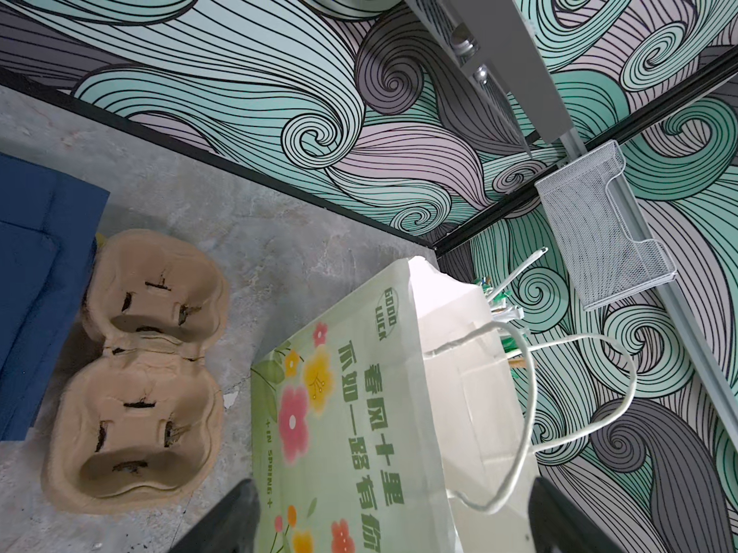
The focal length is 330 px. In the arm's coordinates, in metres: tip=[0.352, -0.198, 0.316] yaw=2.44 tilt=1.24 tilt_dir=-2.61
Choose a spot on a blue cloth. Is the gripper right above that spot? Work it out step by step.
Blue cloth: pixel (66, 213)
Going straight down, the gripper lands at: (129, 541)
Gap right in the picture ≈ -0.136 m
Gap up in the picture ≈ 0.192 m
Picture right, in the arm's axes = (cos(yaw), sin(yaw)) = (cos(2.44), sin(2.44)) = (-0.764, 0.645)
Picture up, in the arm's axes = (-sin(yaw), cos(yaw)) = (-0.645, -0.764)
Move = gap right * picture right + gap up * picture up = -0.136 * (-0.764, 0.645) + 0.192 * (-0.645, -0.764) = (-0.020, -0.234) m
Target = tip + move = (0.352, -0.198) + (-0.020, -0.234) = (0.332, -0.432) m
Length of the move = sqrt((-0.020)^2 + (-0.234)^2) = 0.235 m
Lined up (within 0.02 m)? 0.235 >= 0.02, so no
